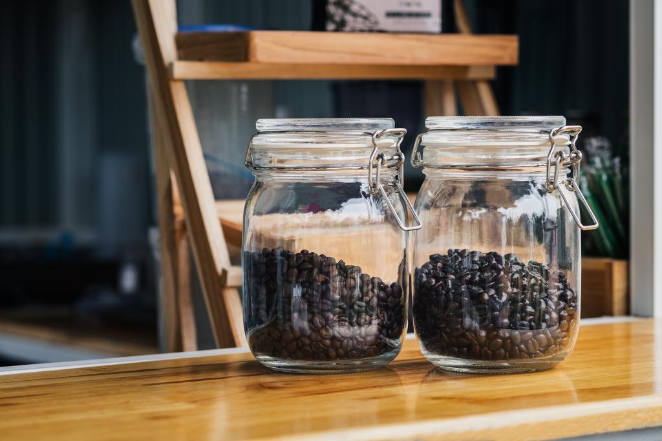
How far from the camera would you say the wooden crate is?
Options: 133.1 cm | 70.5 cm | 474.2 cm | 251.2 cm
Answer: 133.1 cm
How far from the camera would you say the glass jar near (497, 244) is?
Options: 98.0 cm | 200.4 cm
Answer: 98.0 cm
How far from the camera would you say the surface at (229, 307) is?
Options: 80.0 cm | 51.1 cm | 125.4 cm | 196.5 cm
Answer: 125.4 cm
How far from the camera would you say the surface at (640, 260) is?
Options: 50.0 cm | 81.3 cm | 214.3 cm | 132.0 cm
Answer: 132.0 cm
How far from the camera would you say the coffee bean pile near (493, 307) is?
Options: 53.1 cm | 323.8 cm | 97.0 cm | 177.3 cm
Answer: 97.0 cm
